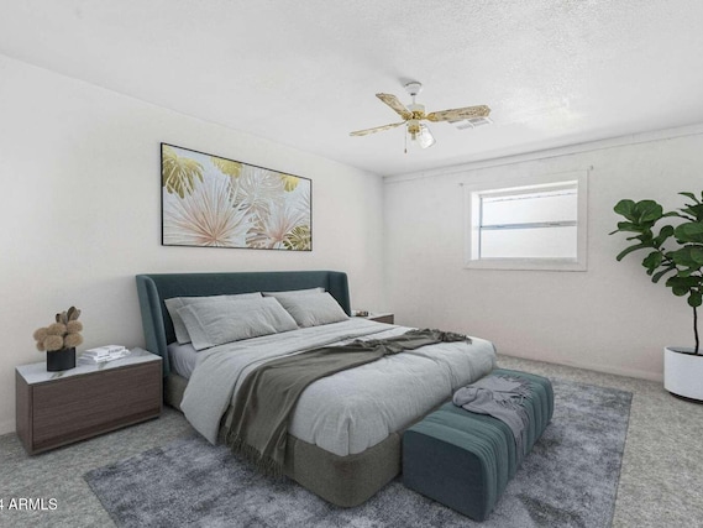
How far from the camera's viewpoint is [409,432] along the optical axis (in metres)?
1.99

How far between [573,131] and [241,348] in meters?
3.85

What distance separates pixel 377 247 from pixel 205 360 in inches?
144

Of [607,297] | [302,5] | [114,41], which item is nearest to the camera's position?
[302,5]

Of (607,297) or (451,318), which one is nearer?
(607,297)

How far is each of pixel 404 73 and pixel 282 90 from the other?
3.32ft

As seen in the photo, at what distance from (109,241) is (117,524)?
2164mm

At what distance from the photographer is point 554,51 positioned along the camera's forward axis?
2.38 m

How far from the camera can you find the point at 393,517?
5.91 feet

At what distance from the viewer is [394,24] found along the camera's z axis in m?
2.17

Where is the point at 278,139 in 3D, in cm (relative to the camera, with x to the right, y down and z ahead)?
(-81, -141, 428)

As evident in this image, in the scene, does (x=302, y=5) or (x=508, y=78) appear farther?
(x=508, y=78)

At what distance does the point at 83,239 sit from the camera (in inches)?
119

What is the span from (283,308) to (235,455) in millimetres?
1554

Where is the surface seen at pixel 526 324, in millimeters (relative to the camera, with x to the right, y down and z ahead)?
(2215, 762, 4669)

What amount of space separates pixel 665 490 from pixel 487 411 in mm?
1026

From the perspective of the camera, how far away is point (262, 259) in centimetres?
432

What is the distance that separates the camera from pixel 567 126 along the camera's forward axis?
371cm

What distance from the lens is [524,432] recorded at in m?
2.16

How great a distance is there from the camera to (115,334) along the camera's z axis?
3.21m

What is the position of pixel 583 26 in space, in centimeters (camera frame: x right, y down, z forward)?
(134, -137, 213)

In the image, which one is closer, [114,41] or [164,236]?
[114,41]

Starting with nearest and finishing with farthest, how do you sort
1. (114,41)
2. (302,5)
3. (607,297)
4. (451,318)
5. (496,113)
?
(302,5) → (114,41) → (496,113) → (607,297) → (451,318)
